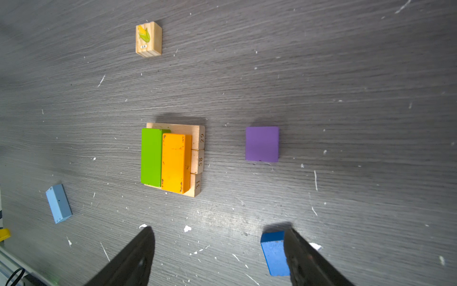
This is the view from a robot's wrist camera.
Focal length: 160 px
Question: If the photo were rotated a quarter turn clockwise, would the corn-picture block located at (148, 38) end up nearer the top or bottom?
Answer: top

Question: Taking x to grow rightward, would the offset dx = x_object - x_centre for the corn-picture block located at (148, 38) be negative or positive?
Answer: negative

Question: Would the centre of the photo get closer to the green brick located at (151, 157) if the green brick located at (151, 157) were nudged slightly rightward?
Answer: yes

Question: From the wrist camera's view, on which side of the gripper, right or left, could another object sit without sharing the green brick located at (151, 157)'s side?
Answer: right

